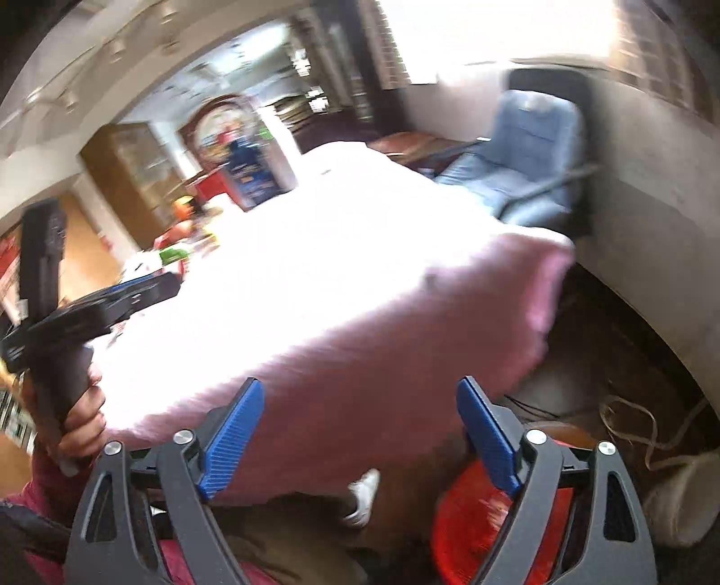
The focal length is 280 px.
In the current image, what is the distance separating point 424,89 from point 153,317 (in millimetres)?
1642

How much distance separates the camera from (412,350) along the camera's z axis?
207 millimetres

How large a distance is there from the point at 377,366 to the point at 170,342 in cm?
28.1

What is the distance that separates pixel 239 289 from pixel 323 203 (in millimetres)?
185

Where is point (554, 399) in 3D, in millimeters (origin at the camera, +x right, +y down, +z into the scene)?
(639, 309, 721)

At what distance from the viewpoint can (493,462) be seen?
71mm

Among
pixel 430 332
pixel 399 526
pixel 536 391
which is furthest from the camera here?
pixel 536 391

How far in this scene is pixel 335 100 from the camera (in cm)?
212.0

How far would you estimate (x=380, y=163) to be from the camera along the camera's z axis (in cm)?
44.0

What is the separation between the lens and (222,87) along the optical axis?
2.993m

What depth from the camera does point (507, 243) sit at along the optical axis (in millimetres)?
197

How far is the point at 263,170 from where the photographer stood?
55.9cm

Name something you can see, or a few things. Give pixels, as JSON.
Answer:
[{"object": "red basket", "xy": [473, 513]}]

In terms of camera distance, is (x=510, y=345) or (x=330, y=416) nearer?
(x=330, y=416)

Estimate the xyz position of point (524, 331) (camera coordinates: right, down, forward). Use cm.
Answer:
(17.6, 2.7, 26.4)

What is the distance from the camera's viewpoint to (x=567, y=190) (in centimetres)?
53.8

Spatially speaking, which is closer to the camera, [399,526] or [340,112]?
[399,526]

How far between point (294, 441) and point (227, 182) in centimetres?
59.6
